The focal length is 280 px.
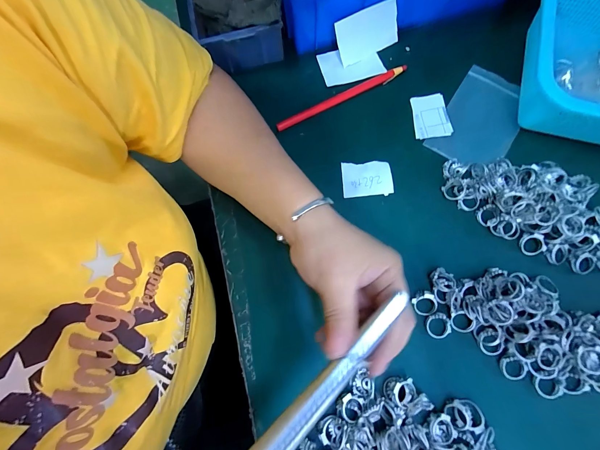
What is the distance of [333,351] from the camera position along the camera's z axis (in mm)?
174

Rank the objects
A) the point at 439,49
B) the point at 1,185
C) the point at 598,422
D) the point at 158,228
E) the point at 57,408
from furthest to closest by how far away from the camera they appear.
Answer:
the point at 439,49, the point at 598,422, the point at 158,228, the point at 57,408, the point at 1,185

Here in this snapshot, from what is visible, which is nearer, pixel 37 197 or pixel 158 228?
pixel 37 197

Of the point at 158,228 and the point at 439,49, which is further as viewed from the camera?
the point at 439,49

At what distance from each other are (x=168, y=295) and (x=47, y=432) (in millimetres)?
90

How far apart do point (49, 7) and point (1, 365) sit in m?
0.164

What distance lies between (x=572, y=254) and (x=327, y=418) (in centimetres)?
28.0

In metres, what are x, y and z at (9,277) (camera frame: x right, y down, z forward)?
(-0.129, 0.023, 0.123)

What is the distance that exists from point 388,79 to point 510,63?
16.8cm

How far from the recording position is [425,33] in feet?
1.122

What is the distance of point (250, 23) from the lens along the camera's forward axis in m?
0.293

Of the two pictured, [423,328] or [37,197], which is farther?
[423,328]

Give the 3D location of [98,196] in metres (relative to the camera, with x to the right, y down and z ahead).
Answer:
(-0.109, -0.015, 0.150)

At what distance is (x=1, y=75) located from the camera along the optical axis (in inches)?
4.38

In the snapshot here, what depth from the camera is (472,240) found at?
0.279 meters

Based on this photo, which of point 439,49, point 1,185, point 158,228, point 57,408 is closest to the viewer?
point 1,185

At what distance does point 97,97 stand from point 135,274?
10.8cm

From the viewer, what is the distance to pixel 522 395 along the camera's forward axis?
24.7 centimetres

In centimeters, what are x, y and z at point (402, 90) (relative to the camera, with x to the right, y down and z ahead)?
(12.0, -15.7, 32.5)

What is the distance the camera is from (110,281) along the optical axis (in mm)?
167

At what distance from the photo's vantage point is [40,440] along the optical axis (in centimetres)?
14.2

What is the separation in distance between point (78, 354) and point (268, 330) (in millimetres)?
145

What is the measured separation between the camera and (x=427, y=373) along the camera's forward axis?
253 millimetres
